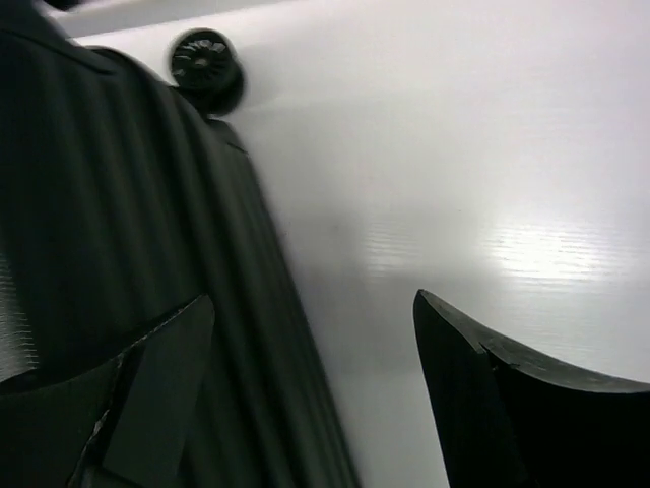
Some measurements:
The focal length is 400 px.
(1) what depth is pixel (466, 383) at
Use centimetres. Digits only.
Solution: 9.3
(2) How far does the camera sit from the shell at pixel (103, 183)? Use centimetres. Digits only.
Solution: 14.6
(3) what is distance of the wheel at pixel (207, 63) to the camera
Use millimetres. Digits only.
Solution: 311
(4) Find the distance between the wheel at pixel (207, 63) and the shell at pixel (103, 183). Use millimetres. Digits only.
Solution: 203
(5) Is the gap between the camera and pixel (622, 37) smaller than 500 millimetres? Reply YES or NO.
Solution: YES
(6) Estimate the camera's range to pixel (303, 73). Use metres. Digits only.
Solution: 0.327
